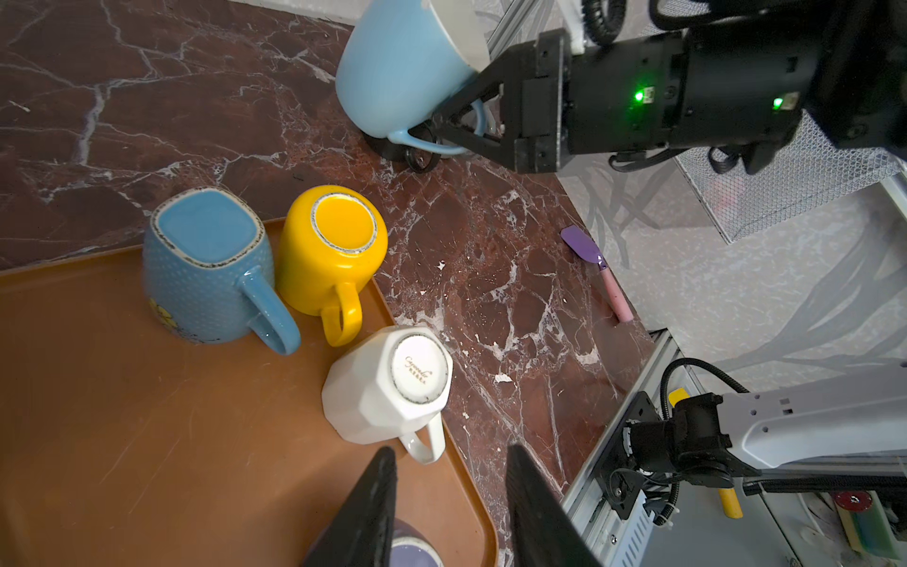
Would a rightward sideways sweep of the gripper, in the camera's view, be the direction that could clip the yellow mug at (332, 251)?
no
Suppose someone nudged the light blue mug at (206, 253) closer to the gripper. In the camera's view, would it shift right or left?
right
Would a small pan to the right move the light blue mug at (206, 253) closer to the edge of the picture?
yes
